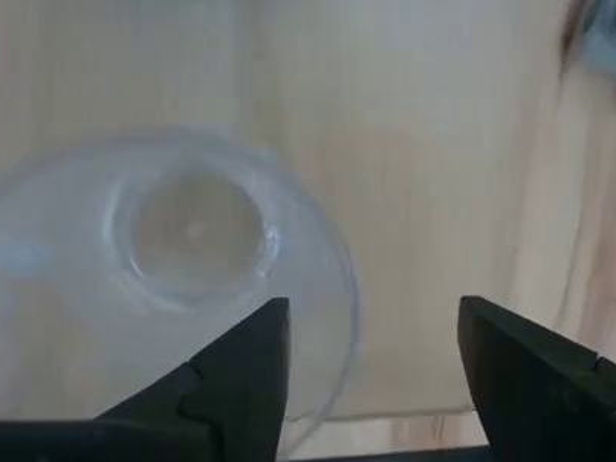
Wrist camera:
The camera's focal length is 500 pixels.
**Is the separation between the surface at (390, 237) and the camera under 0.2m?**
nope

**Tell me how far into the scene the surface at (424, 409) sits, measured from the camera. Use meters. Number only.**
0.375

**I'm wondering how far the surface at (424, 409) is from the surface at (390, 237). Use meters. Number only.**
0.141

**How much more distant than the surface at (606, 404) is the surface at (239, 198)? Use meters. Number only.**
0.258

**Tell me the distance from the viewpoint to the surface at (124, 48). Use meters. Number only.**
0.287

